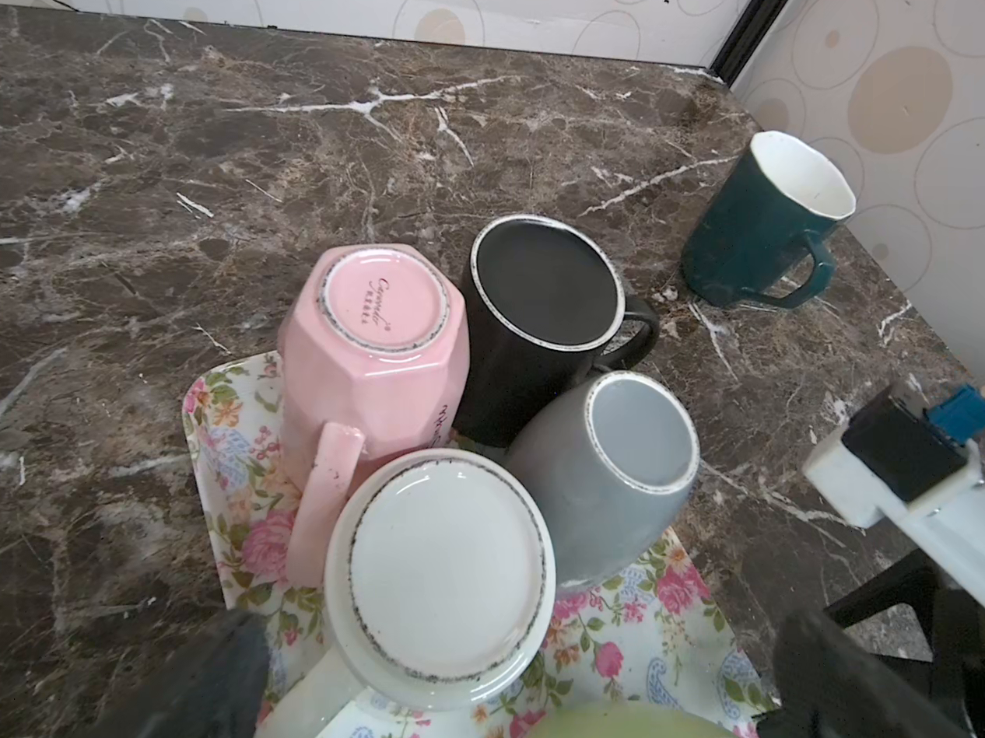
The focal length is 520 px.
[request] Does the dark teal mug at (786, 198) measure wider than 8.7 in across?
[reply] no
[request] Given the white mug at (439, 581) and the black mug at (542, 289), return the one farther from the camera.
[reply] black mug
